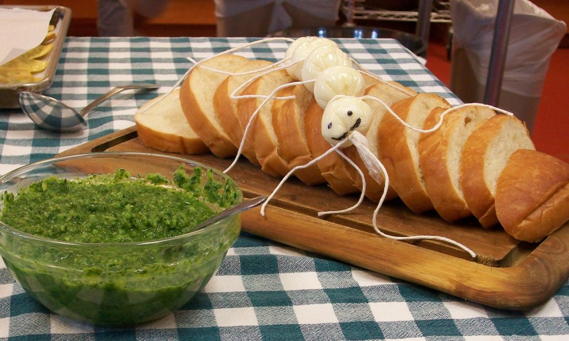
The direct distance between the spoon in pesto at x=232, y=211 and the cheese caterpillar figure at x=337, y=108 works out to 18 cm.
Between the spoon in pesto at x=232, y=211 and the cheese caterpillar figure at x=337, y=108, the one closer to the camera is the spoon in pesto.
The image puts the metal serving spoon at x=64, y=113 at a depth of 108 cm.
